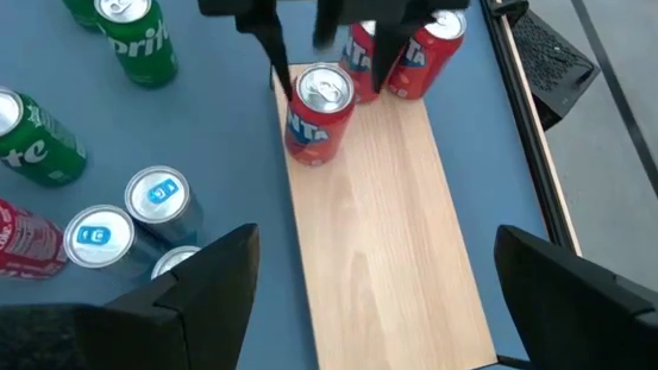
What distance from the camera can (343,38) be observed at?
58.2 centimetres

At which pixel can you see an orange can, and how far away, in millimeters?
(319, 117), 359 millimeters

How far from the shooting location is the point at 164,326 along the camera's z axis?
62 mm

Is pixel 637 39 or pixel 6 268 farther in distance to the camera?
pixel 637 39

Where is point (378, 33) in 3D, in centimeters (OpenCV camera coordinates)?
(4.0, -12.0, 30.1)

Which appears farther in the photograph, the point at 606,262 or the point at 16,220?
the point at 606,262

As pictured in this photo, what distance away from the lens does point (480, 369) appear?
0.45 m

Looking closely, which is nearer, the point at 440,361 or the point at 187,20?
the point at 440,361

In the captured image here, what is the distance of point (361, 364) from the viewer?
0.40 meters

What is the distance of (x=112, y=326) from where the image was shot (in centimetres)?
5.2

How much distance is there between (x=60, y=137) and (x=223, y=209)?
181 mm

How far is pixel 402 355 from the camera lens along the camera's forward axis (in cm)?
40.5

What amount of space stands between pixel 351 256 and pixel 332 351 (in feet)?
0.33

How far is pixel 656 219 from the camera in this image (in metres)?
1.59

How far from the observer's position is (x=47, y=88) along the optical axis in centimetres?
48.5

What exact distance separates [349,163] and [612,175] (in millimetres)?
1683

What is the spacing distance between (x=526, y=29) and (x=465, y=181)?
74.9 centimetres

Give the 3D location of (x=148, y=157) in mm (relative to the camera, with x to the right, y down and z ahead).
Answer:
(-220, -34, 478)
